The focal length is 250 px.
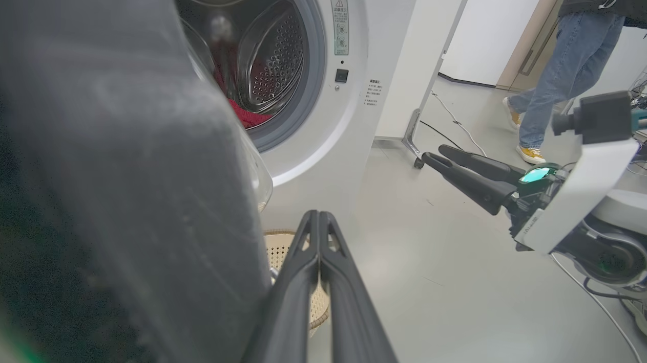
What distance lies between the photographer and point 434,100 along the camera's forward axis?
6.923 feet

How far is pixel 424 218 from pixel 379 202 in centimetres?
16.8

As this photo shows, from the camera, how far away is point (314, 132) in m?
0.469

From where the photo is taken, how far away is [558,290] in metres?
0.723

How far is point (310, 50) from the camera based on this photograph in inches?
14.98

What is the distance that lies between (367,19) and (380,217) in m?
0.612

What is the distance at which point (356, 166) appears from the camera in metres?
0.535

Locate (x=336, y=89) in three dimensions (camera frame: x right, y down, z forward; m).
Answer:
(0.022, -0.157, 0.433)

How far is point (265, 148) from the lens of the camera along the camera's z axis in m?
0.456

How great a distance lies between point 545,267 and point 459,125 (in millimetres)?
1208

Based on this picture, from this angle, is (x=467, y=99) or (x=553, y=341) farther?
(x=467, y=99)

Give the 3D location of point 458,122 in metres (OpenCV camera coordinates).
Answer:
(0.954, -0.415, 1.784)

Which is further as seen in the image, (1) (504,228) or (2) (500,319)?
(1) (504,228)

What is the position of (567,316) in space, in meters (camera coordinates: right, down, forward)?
(0.682, 0.377, 0.647)

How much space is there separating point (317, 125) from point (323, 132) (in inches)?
0.73

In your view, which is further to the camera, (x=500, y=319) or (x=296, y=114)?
(x=500, y=319)

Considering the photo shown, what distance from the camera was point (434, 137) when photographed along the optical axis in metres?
1.493

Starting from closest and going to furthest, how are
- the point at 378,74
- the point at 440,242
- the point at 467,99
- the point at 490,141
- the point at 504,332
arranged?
1. the point at 378,74
2. the point at 504,332
3. the point at 440,242
4. the point at 490,141
5. the point at 467,99

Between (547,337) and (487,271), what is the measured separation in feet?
0.668

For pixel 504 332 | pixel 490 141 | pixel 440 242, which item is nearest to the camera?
pixel 504 332

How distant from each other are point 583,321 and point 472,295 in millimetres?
341

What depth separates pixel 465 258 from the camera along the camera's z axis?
0.759 m

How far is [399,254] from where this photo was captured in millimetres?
725
